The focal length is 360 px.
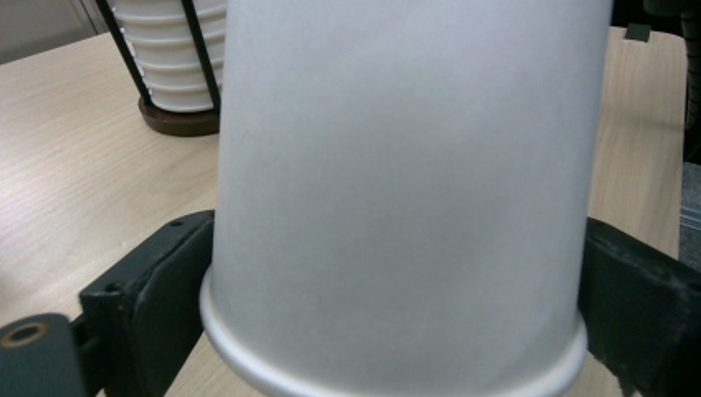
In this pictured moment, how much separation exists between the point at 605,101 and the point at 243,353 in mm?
318

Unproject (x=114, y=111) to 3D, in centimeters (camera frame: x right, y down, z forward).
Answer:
(-19.7, -7.3, 29.7)

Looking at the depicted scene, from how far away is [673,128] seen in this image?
24.4 cm

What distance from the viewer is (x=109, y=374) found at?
0.197 ft

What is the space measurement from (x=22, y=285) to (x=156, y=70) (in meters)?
0.15

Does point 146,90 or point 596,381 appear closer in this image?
point 596,381

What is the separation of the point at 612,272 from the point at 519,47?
4.8 cm

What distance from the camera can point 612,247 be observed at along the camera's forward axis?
0.07 m

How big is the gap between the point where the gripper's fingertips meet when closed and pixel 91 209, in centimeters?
18.7

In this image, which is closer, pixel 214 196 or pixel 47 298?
pixel 47 298

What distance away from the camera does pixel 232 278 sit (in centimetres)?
6.3

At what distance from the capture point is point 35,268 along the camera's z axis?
0.584 feet

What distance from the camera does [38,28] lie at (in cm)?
128.9

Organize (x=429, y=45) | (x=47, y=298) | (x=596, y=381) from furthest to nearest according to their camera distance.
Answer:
1. (x=47, y=298)
2. (x=596, y=381)
3. (x=429, y=45)

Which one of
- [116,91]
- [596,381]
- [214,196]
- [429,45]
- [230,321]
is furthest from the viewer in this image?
[116,91]

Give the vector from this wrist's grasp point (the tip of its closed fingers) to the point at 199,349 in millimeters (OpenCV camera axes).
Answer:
(-71, 54, 31)

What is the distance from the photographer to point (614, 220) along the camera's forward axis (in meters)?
0.18

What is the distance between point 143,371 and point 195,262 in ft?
0.07

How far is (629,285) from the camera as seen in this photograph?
0.208 ft

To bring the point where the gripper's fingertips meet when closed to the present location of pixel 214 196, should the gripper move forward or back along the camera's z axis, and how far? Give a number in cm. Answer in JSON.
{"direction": "forward", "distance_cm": 9.9}

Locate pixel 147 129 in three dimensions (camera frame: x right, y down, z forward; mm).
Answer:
(-154, -53, 272)

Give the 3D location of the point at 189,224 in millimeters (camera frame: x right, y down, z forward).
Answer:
(-36, 6, 81)

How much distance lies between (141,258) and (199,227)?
0.046 feet

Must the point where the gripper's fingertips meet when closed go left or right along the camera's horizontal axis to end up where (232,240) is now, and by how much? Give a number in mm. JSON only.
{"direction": "left", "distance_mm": 30}

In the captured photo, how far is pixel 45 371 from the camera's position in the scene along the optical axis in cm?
4.8

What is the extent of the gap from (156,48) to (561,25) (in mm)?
250

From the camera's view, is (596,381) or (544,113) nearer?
(544,113)
